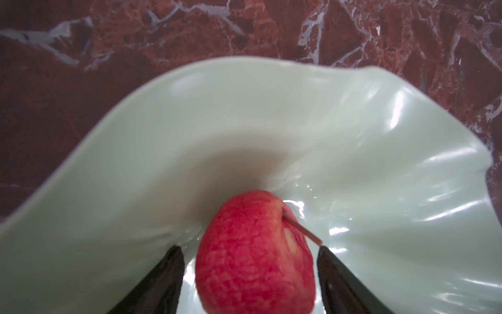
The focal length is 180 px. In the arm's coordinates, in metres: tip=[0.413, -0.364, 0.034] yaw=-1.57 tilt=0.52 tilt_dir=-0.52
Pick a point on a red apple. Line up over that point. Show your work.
Red apple: at (255, 261)
Going straight down, the gripper lands at: (248, 258)
Gap right in the picture ~ -0.006 m (measured in the arm's xy plane; from this camera angle, the point appears right of the landing spot)
Gap up in the picture ~ 0.017 m
Picture right, in the arm's axes = (cos(yaw), sin(yaw)) = (cos(-1.57), sin(-1.57)) = (0.001, -1.000)
Picture up, in the arm's axes = (-sin(yaw), cos(yaw)) = (1.000, 0.001)
Move = gap right * picture right + gap up * picture up = -0.006 * (0.001, -1.000) + 0.017 * (1.000, 0.001) = (0.017, 0.006) m
Target = tip + move = (0.413, -0.364) + (0.017, 0.006) = (0.430, -0.358) m
Distance to move = sqrt(0.017**2 + 0.006**2) = 0.018 m
Already lined up (within 0.02 m)? 0.018 < 0.02, so yes
